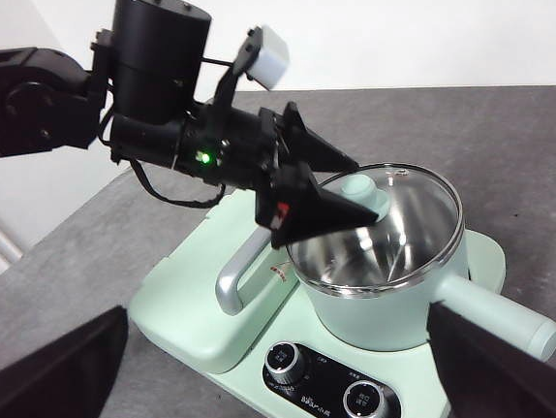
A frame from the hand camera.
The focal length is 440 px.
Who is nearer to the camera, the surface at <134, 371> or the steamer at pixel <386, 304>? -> That would be the steamer at pixel <386, 304>.
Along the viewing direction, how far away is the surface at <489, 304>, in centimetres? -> It's 31.5 centimetres away.
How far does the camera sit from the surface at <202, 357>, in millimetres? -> I'd say 420 millimetres.
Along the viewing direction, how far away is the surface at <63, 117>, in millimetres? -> Estimated at 296 millimetres.
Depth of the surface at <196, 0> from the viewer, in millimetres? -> 985 millimetres.
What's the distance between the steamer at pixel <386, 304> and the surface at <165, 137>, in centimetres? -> Looks like 20.9 centimetres.
